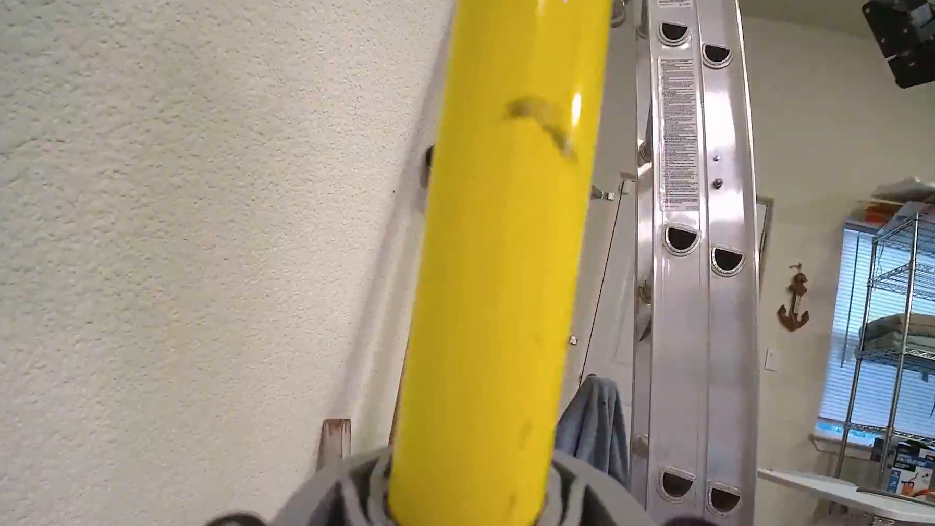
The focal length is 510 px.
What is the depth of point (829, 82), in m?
2.65
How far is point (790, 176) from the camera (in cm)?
268.4
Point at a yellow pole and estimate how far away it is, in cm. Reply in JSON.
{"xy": [506, 208], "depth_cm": 8.2}
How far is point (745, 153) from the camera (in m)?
0.65
